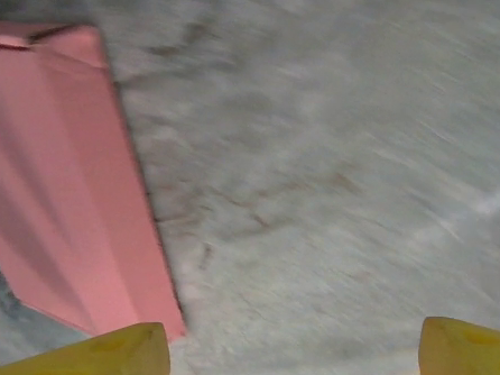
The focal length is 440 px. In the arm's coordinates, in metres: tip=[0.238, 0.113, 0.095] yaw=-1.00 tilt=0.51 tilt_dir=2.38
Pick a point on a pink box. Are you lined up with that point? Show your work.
Pink box: at (30, 142)
Where the gripper would land: (404, 163)
Offset right in the picture ≈ -0.167 m
Offset up in the picture ≈ -0.014 m, ignoring height (the point only appears above the landing spot because of the viewpoint)
Picture right, in the arm's axes = (cos(yaw), sin(yaw)) = (cos(-1.00), sin(-1.00)) = (0.540, -0.841)
Picture up, in the arm's axes = (-sin(yaw), cos(yaw)) = (0.841, 0.540)
Move = offset right × picture right + offset up × picture up = -0.167 × (0.540, -0.841) + (-0.014) × (0.841, 0.540) = (-0.102, 0.133) m
Goal = tip + move = (0.238, 0.113) + (-0.102, 0.133) = (0.136, 0.246) m
Length of the move = √((-0.102)² + 0.133²) = 0.168 m
Lined up (within 0.02 m)? 0.168 ≥ 0.02, so no
